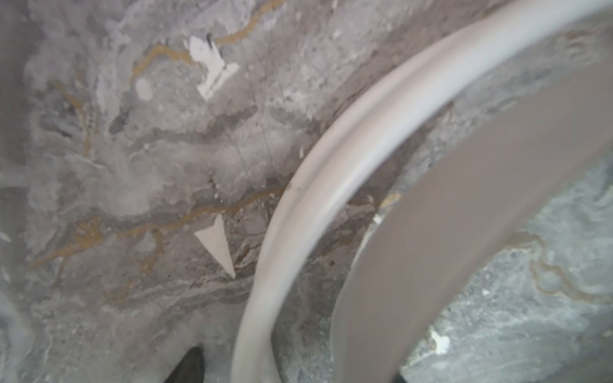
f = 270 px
Input: how far away is the spot at <223, 147> from the camera in this shot
I need it in cm. Digits only.
Output: 7.8
Input: Which object has the greater depth, the spot at <568, 316> or the spot at <110, 48>?
Output: spot at <568, 316>
Input: I'm trying to figure out if the spot at <478, 375> or the spot at <444, 26> is closer to the camera. Which?
Output: spot at <444, 26>
Input: depth of the spot at <573, 311>
I need it in cm. Digits only.
Output: 11.7
Input: please estimate depth for the spot at <7, 162>
I need it in cm. Digits only.
Output: 6.7
Input: How far do you reckon the spot at <478, 375> is from the spot at <573, 311>? I need it in cm. Digits only.
Output: 4.4
